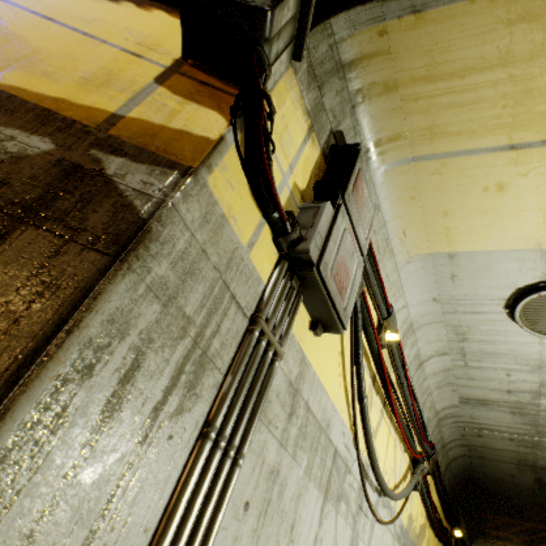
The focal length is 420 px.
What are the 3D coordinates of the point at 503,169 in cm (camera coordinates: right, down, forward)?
(175, -79, 297)

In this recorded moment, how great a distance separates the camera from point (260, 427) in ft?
6.42

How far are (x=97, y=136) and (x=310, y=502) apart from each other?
7.01ft

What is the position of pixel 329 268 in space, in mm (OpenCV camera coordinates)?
(307, -31, 2193)

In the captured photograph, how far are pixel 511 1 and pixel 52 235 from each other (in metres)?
2.65

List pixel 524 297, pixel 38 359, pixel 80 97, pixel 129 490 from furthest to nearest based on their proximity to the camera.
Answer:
pixel 524 297 > pixel 80 97 > pixel 129 490 > pixel 38 359

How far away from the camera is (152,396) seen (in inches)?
54.8

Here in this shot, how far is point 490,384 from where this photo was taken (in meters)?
5.15

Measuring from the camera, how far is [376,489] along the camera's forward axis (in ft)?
11.6

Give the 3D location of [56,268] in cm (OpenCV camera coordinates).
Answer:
(-61, -2, 125)

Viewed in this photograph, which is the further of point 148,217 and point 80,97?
point 80,97

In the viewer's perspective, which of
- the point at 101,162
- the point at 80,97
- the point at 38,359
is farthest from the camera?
the point at 80,97

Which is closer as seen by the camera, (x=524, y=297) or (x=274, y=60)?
(x=274, y=60)

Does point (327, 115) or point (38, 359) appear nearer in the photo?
point (38, 359)

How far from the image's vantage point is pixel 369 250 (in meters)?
3.23

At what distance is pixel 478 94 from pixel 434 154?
551 millimetres

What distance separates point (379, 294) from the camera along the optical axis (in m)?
3.47

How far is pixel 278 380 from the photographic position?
2.11 metres

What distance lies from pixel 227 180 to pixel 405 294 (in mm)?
2969

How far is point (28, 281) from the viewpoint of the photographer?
3.98 feet

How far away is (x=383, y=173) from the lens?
3275 mm

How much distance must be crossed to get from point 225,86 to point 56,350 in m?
1.38

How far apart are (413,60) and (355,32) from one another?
0.43 metres
